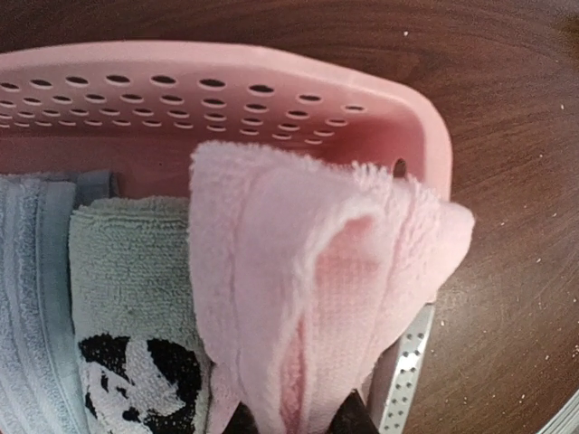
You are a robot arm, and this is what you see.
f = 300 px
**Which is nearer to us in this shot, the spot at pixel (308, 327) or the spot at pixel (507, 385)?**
Checking the spot at pixel (308, 327) against the spot at pixel (507, 385), the one with less depth is the spot at pixel (308, 327).

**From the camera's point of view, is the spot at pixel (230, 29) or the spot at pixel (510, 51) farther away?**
Ranking the spot at pixel (510, 51) and the spot at pixel (230, 29) by depth, the farther comes out as the spot at pixel (510, 51).

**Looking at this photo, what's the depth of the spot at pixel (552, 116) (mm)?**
Looking through the camera, the spot at pixel (552, 116) is about 210 mm away.

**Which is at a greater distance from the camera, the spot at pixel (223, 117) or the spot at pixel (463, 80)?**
Depth comparison of the spot at pixel (223, 117) and the spot at pixel (463, 80): the farther is the spot at pixel (463, 80).

